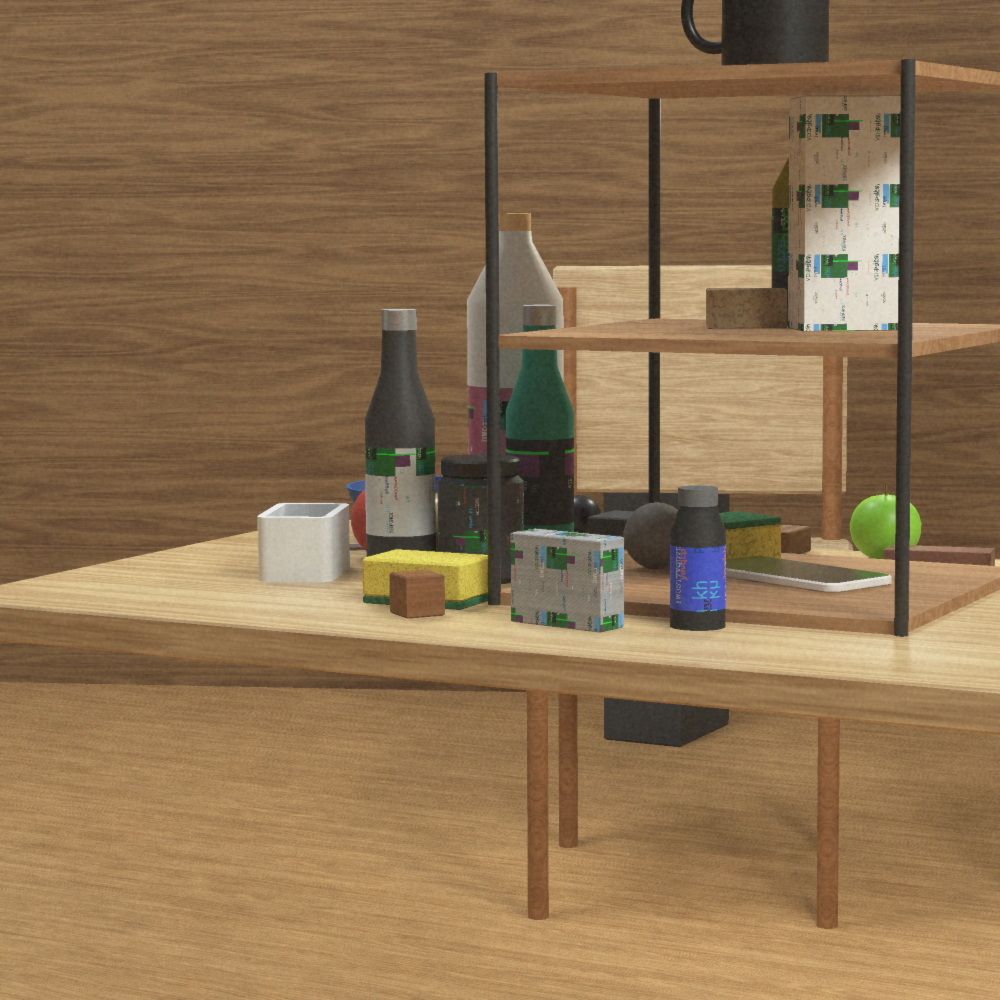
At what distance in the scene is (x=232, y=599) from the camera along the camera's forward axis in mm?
2095

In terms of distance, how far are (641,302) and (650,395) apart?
1.365 metres

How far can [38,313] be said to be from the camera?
4991 mm

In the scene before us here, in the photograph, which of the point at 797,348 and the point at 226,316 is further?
the point at 226,316

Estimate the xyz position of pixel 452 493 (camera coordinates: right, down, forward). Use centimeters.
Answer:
(-4.0, -0.5, 215.6)

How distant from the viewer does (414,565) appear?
2.046m

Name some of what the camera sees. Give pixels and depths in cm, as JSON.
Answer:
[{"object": "sponge", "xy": [453, 566], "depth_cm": 203.0}, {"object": "box", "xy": [843, 212], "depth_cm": 205.3}]

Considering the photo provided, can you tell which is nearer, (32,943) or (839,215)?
(839,215)

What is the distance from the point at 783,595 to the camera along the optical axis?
79.97 inches

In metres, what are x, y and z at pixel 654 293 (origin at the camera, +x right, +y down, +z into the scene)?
(0.139, -0.185, 2.301)

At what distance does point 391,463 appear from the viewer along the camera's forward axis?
216.6 cm

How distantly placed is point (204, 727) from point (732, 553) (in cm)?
257.8

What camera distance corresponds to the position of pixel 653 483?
91.38 inches

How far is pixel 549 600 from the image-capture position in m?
1.949

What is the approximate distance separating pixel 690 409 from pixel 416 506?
154.4cm

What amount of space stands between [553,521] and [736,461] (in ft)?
4.793

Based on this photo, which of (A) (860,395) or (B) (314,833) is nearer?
(B) (314,833)

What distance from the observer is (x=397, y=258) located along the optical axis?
4885 mm
